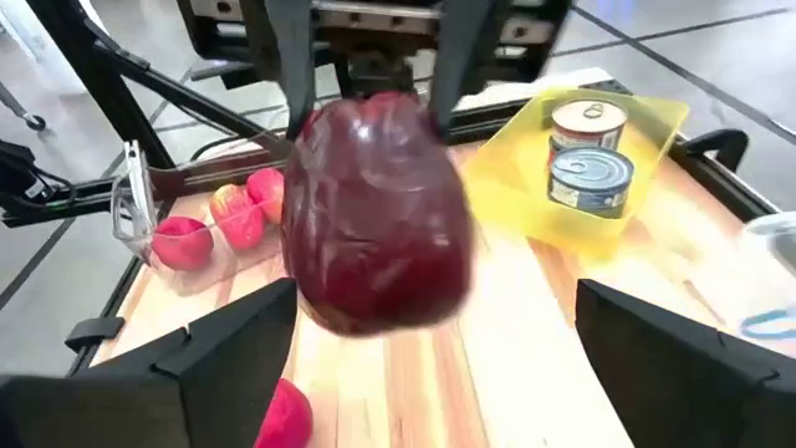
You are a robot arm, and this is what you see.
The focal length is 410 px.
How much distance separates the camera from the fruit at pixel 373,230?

About 4.5 inches.

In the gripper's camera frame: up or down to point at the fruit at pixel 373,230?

Up.

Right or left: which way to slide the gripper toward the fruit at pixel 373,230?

Left.

